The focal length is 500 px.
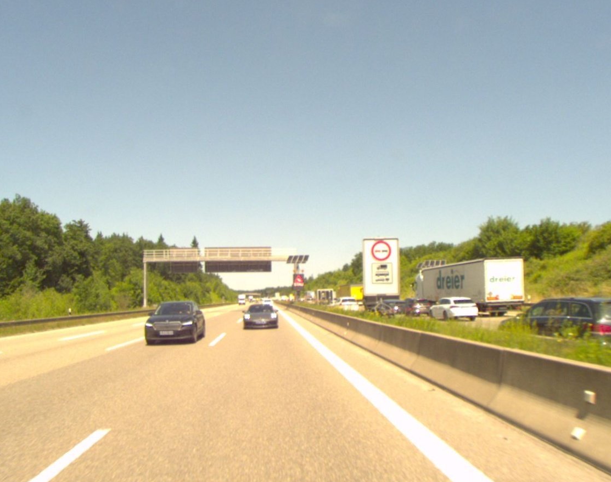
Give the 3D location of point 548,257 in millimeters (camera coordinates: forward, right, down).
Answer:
(55789, 25647, 2068)

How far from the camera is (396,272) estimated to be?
17866 mm

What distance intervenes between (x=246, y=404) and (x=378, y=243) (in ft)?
36.5

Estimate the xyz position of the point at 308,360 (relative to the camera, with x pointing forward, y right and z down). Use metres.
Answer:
(12.91, 0.06, 3.18)

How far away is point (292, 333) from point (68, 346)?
32.2 ft

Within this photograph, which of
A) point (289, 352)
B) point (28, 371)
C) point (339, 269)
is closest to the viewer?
point (28, 371)

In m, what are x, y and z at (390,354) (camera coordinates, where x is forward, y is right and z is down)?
(11.73, 1.95, 2.70)

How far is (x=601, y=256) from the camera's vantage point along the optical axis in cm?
4680

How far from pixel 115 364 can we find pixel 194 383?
457 centimetres

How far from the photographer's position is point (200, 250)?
68831 mm

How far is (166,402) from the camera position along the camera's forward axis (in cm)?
788

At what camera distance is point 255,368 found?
466 inches

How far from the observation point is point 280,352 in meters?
15.0

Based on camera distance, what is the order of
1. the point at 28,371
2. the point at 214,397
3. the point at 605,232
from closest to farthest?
1. the point at 214,397
2. the point at 28,371
3. the point at 605,232

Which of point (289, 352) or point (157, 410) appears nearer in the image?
point (157, 410)

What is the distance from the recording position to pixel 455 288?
129 ft

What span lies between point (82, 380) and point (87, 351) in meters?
6.96

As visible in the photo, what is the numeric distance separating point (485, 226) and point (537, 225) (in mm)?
10312

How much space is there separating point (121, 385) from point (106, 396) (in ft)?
4.02

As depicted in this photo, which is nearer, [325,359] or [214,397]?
[214,397]

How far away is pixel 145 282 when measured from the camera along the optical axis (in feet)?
253

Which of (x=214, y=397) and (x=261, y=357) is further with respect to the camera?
(x=261, y=357)

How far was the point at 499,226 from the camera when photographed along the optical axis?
6989cm
